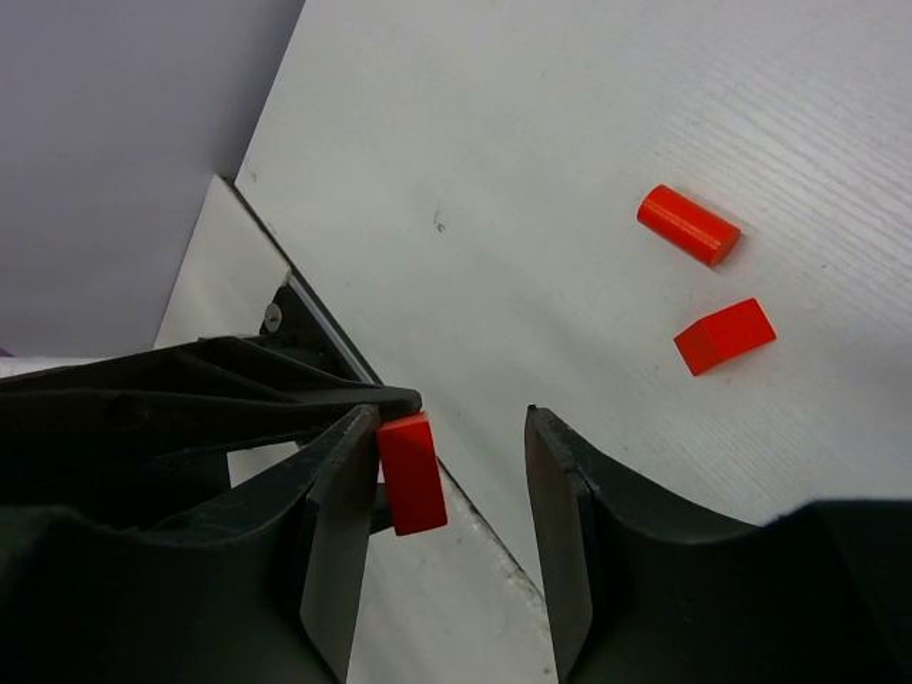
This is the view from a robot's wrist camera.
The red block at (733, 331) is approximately 2.4 cm in width.
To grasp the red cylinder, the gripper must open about 2.3 cm.
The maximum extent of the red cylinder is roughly 5.3 cm.
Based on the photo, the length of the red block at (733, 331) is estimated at 4.7 cm.
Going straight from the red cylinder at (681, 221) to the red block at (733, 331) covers 6.4 cm.
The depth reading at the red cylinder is 29.8 cm.
